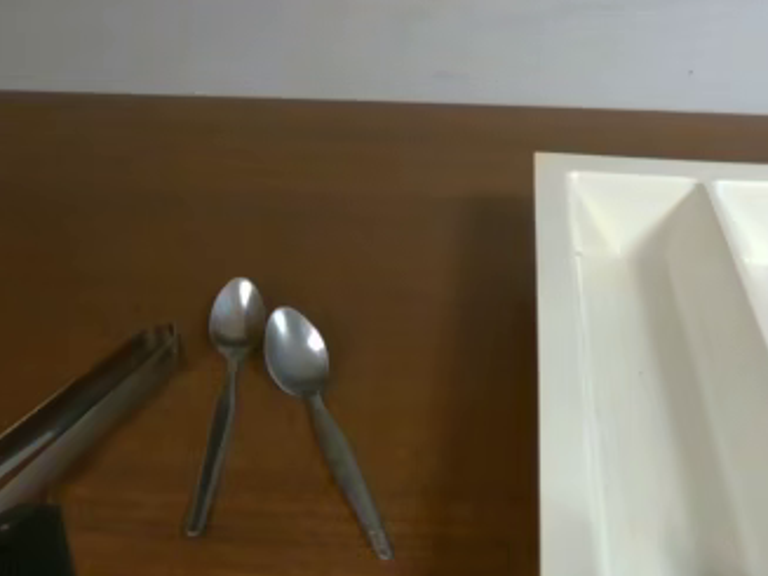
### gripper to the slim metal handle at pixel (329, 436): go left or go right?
left

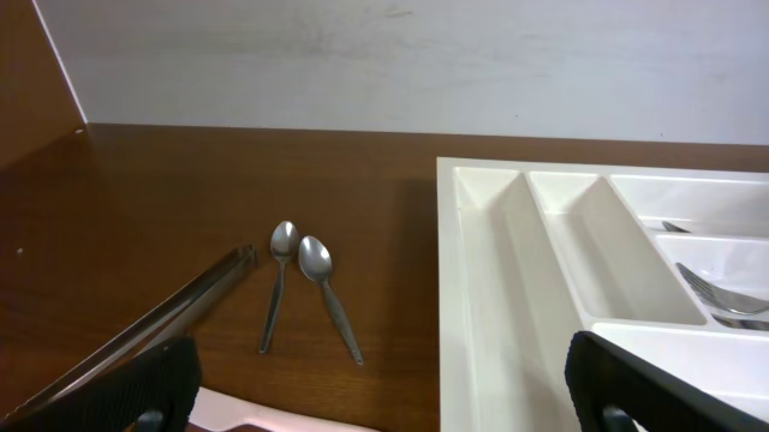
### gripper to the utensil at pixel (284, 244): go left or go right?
left

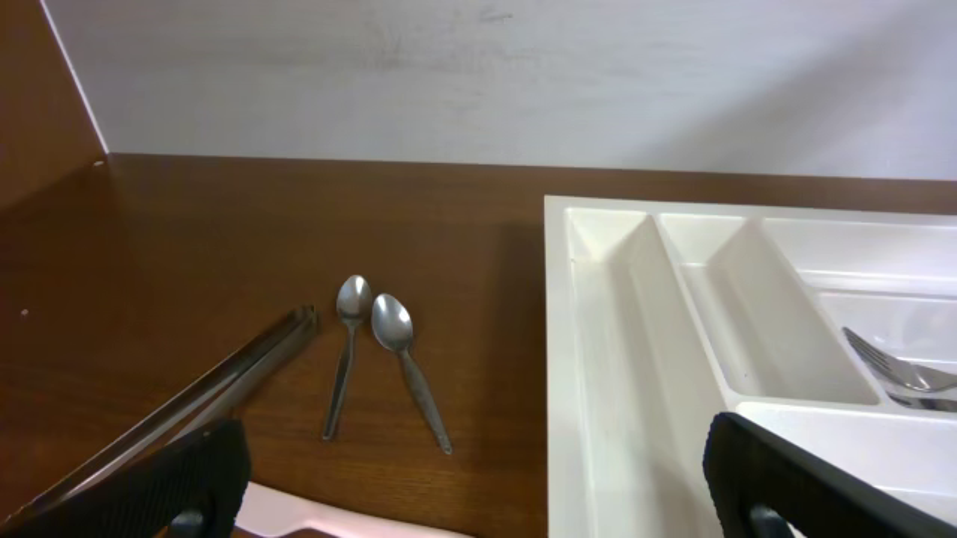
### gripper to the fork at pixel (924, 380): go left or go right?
right

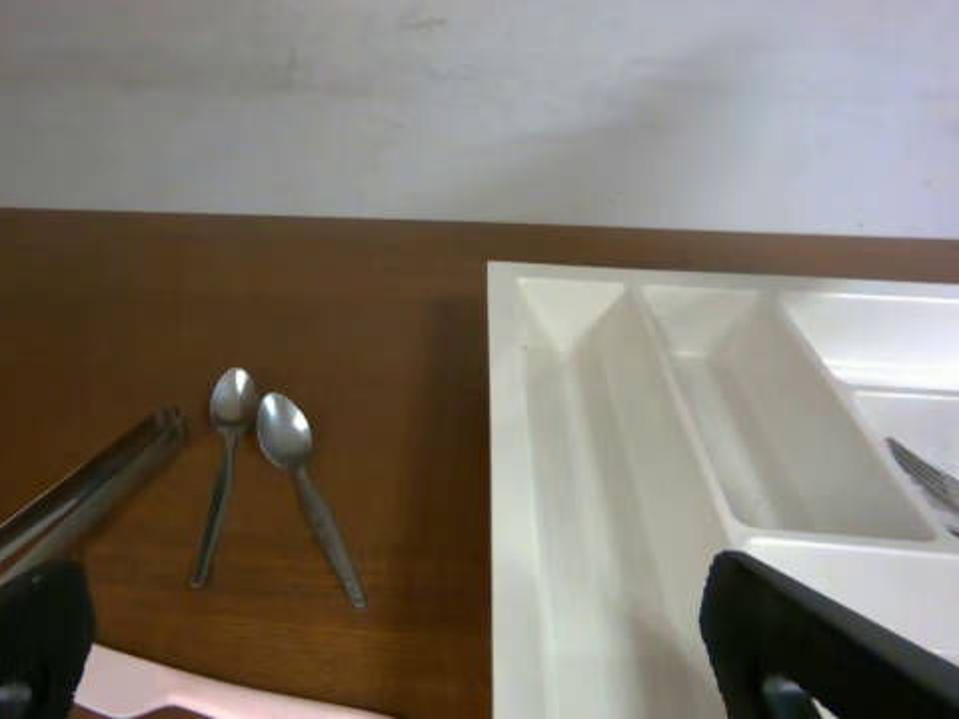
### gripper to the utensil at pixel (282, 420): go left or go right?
left

